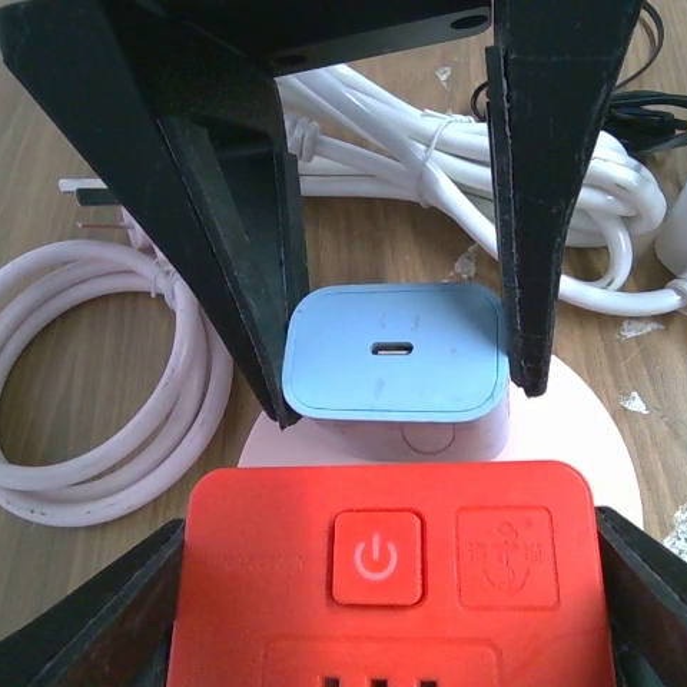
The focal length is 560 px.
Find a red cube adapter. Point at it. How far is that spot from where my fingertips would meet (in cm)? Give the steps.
Where the fingertips would meet: at (390, 550), depth: about 9.5 cm
Red cube adapter: at (374, 576), depth: about 7.4 cm
Ahead = object depth - fingertip depth = 7.4 - 9.5 = -2.1 cm
Right of the fingertips: about -0.2 cm
Down from the fingertips: about -0.4 cm
Total distance = sqrt(ahead^2 + right^2 + down^2) = sqrt((-2.1)^2 + (-0.2)^2 + (-0.4)^2) = 2.1 cm
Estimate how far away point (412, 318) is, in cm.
10.6
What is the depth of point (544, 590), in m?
0.07
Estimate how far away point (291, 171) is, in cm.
12.8
